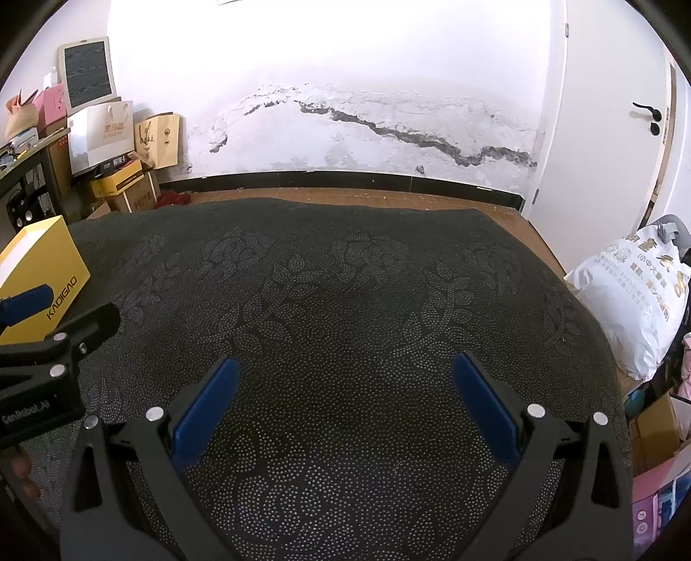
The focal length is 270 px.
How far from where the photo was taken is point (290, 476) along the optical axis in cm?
13.3

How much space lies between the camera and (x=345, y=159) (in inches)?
54.88

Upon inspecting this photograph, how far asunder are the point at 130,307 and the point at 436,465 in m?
0.328

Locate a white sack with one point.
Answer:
(639, 298)

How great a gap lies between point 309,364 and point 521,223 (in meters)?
1.675

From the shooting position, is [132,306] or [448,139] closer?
[132,306]

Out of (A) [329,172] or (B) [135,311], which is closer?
(B) [135,311]

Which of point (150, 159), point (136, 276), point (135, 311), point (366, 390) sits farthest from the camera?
point (150, 159)

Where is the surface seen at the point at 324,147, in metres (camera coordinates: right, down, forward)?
(-0.129, -0.760, 1.348)

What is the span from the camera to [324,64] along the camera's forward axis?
1019 millimetres

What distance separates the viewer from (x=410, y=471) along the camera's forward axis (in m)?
0.137

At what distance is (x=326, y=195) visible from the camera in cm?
142.3

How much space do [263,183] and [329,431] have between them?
157.5 cm

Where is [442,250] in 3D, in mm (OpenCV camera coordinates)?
(120, -43, 320)

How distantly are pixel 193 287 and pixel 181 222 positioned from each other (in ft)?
0.565

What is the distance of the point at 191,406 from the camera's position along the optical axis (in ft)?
0.229

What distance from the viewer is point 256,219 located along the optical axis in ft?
1.166

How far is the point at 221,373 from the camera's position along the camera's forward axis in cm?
9.3
